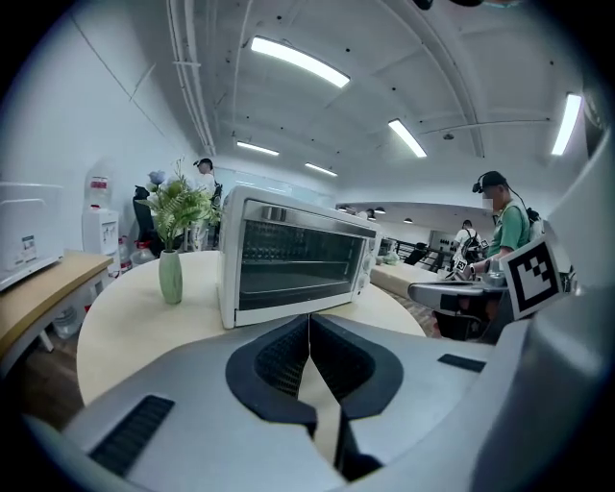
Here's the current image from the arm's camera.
Please estimate how far point <431, 221> lies from the oven near <293, 270>. Report lengths in feet. A rough figure will do.
=> Somewhere around 20 ft.
How far from point <320, 288> is point <225, 135>? Report lengths in feet. A rough figure will do.
=> It's about 20 ft.
Point <225, 135> or the oven near <293, 270>, farther from camera?
=> Point <225, 135>.
Which is at a greater distance from the camera, point <431, 221> or point <393, 326>?
=> It's point <431, 221>.
Point <320, 288> is how far from the camera? Report lengths in feet. A rough figure will do.
=> 1 ft.
what depth is point <330, 116> at
Report lengths in feet. A rough figure will do.
=> Looks like 10 ft.
